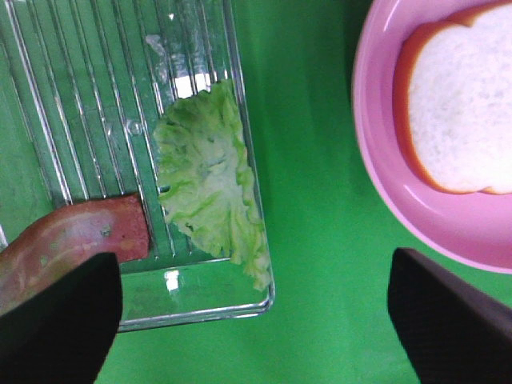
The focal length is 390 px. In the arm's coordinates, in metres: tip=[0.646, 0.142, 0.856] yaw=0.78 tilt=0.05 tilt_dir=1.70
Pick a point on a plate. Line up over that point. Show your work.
Plate: at (466, 227)
Going straight down, the gripper lands at: (248, 207)
Gap right in the picture: about 0.128 m
Gap up in the picture: about -0.031 m
Picture right, in the arm's axes = (cos(yaw), sin(yaw)) = (cos(0.78), sin(0.78)) = (0.711, 0.703)
Picture up, in the arm's axes = (-sin(yaw), cos(yaw)) = (-0.703, 0.711)
Move = gap right * picture right + gap up * picture up = 0.128 * (0.711, 0.703) + (-0.031) * (-0.703, 0.711) = (0.113, 0.068) m
New position = tip + move = (0.646, 0.142) + (0.113, 0.068) = (0.759, 0.210) m
Distance to move = sqrt(0.113^2 + 0.068^2) = 0.132 m
Already lined up (within 0.02 m)? 0.132 >= 0.02, so no
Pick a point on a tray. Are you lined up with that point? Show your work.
Tray: at (93, 70)
Going straight down, the gripper lands at: (248, 207)
Gap right in the picture: about -0.084 m
Gap up in the picture: about 0.051 m
Picture right, in the arm's axes = (cos(yaw), sin(yaw)) = (cos(0.78), sin(0.78)) = (0.711, 0.703)
Picture up, in the arm's axes = (-sin(yaw), cos(yaw)) = (-0.703, 0.711)
Move = gap right * picture right + gap up * picture up = -0.084 * (0.711, 0.703) + 0.051 * (-0.703, 0.711) = (-0.096, -0.023) m
New position = tip + move = (0.646, 0.142) + (-0.096, -0.023) = (0.550, 0.119) m
Distance to move = sqrt((-0.096)^2 + (-0.023)^2) = 0.099 m
Lined up (within 0.02 m)? 0.099 >= 0.02, so no
